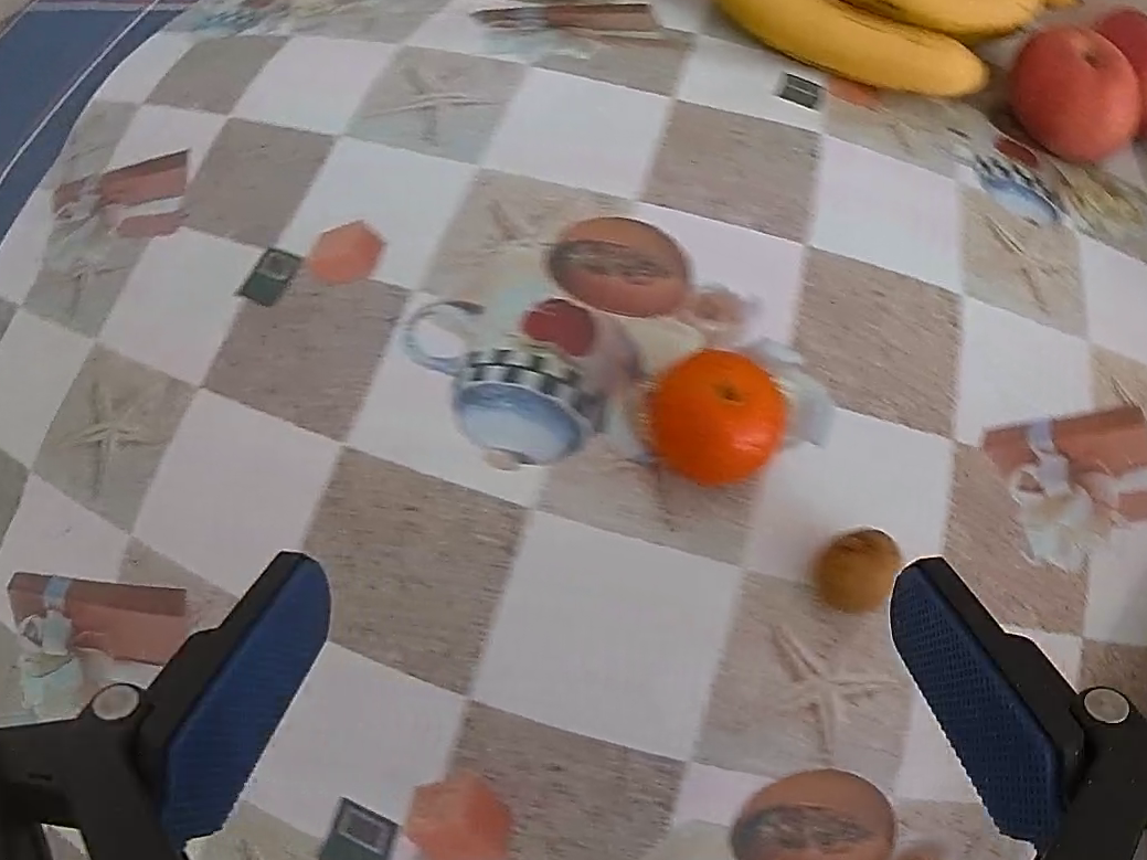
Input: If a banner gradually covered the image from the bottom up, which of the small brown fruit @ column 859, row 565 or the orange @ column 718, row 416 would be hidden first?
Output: the small brown fruit
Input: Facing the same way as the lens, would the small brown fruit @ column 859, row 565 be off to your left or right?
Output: right
